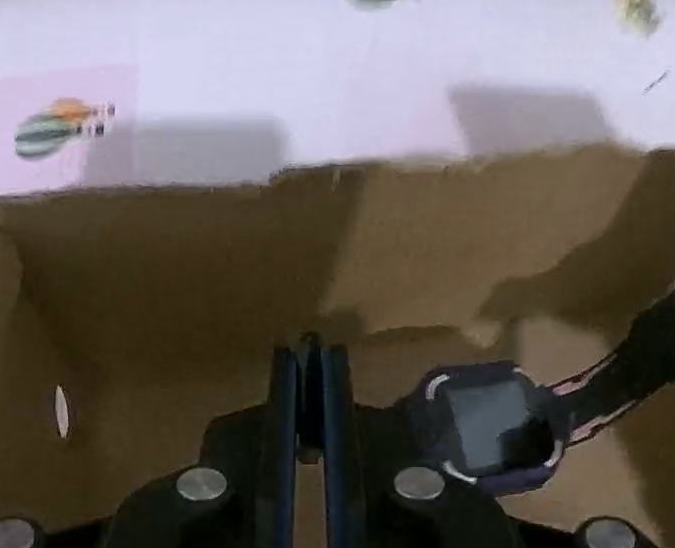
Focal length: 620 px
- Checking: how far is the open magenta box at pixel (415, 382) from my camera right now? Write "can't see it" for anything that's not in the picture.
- can't see it
- Where in the image can you see an open cardboard box? Write "can't see it" for anything that's not in the picture.
- (146, 259)
- is there a pink table here
Answer yes or no.
- Yes.
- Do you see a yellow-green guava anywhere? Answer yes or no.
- No.
- Give a pixel on the watch, and its distance along the optical axis in mm. Write "can't see it" for anything that's not in the picture.
- (497, 430), 172 millimeters
